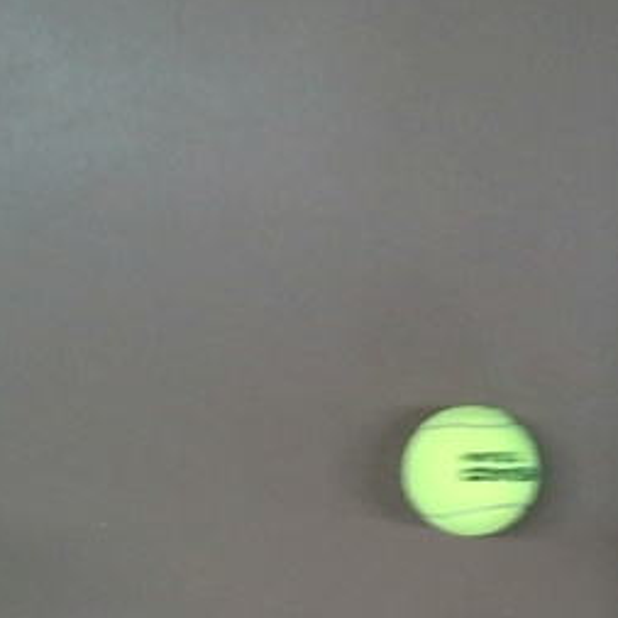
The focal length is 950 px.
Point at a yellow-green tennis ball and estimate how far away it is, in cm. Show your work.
Pixel: (472, 462)
Edges: (401, 471), (538, 471)
Apparent span = 538 − 401 = 137 px
Actual span ≈ 6.8 cm
Distance = focal length × actual span ÷ apparent span = 950 × 6.8 ÷ 137 = 47.2 cm
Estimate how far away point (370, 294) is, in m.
0.500
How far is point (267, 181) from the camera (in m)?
0.493
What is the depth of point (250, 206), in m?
0.495
